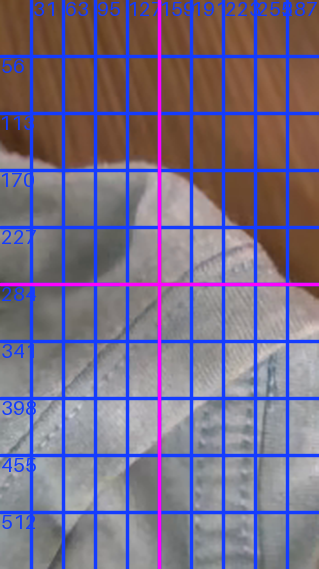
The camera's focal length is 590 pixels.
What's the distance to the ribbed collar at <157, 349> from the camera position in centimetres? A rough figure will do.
approx. 9 cm
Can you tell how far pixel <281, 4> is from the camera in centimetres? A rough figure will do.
approx. 12 cm
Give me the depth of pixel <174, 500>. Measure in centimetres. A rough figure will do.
approx. 9 cm
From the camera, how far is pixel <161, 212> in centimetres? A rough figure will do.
approx. 10 cm
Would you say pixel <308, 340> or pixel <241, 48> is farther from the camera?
pixel <241, 48>
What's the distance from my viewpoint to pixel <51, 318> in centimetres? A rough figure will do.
approx. 10 cm
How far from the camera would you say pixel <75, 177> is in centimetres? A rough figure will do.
approx. 10 cm
